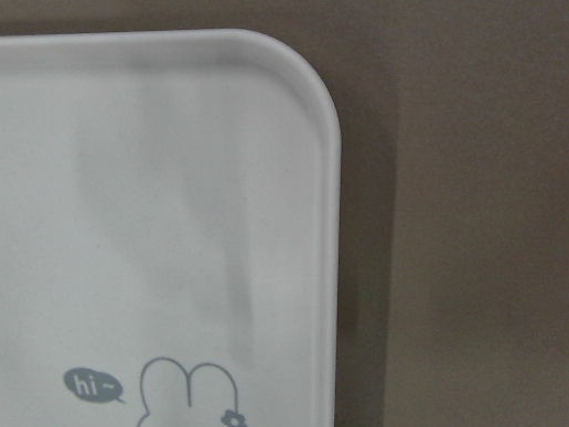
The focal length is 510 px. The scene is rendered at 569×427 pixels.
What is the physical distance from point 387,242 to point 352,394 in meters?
0.06

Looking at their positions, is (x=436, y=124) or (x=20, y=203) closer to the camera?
(x=436, y=124)

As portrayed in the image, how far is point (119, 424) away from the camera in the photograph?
0.22 m

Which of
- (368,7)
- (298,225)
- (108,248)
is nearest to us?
(368,7)

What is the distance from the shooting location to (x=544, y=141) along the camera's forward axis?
0.15m

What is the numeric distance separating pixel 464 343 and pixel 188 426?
0.374 feet

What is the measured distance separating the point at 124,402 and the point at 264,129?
131 millimetres

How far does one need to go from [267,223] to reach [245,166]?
22 mm

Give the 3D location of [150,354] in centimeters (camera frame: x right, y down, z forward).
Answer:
(-5.4, 5.7, 20.5)

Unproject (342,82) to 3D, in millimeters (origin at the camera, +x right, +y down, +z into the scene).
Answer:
(18, -42, 162)

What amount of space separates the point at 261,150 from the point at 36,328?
0.13m

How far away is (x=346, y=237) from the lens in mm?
177

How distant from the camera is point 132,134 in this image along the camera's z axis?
18.3 cm

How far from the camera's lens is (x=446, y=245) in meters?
0.17

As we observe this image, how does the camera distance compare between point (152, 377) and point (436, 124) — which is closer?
point (436, 124)

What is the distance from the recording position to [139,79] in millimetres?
177

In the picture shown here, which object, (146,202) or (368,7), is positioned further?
(146,202)

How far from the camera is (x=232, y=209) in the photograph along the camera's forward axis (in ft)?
0.59

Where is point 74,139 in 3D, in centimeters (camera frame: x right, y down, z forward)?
(-8.0, -2.8, 19.0)

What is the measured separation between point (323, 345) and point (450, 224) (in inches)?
2.46

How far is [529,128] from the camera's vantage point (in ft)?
0.51

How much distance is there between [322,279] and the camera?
0.18 meters

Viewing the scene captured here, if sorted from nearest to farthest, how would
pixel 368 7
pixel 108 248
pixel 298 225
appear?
pixel 368 7 < pixel 298 225 < pixel 108 248
